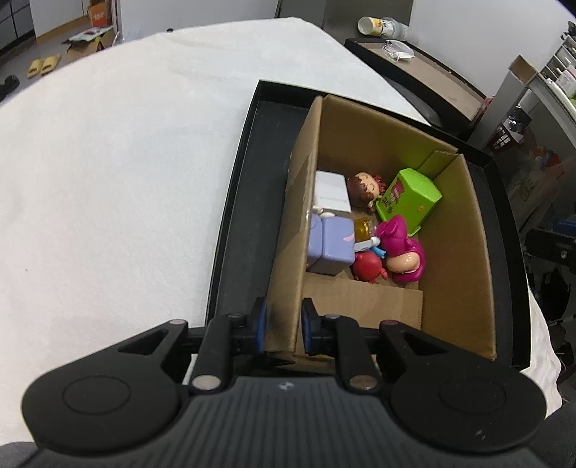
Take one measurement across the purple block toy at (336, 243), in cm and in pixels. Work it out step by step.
Real size ≈ 4.8 cm
Edges: (328, 274), (343, 218)
Apparent size = √((343 - 328)² + (274 - 218)²) = 58 px
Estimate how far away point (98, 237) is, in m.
0.210
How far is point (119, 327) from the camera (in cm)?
18.3
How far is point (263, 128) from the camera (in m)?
0.300
